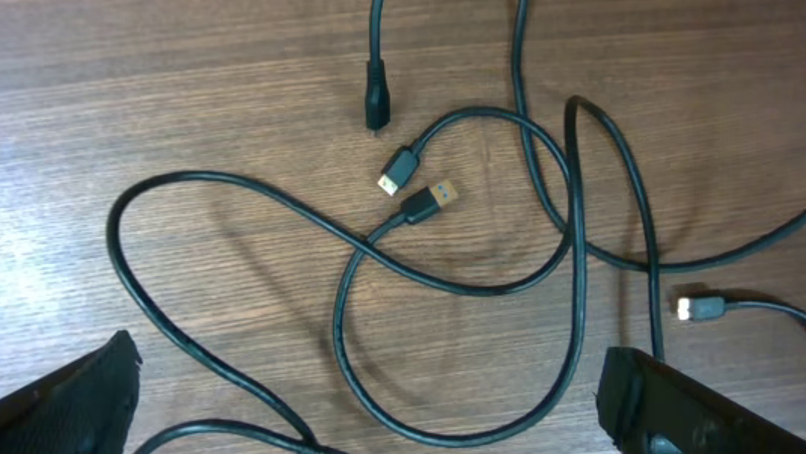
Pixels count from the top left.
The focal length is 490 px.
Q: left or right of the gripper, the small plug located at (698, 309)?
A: Right, no doubt.
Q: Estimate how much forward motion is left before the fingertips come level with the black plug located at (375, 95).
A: It's 18.9cm.
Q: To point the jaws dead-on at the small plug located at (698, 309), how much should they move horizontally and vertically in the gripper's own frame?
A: Move 18.4cm right and 10.7cm down.
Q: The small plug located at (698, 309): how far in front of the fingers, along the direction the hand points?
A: About 15.4cm.
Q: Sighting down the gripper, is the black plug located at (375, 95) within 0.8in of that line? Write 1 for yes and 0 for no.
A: 1
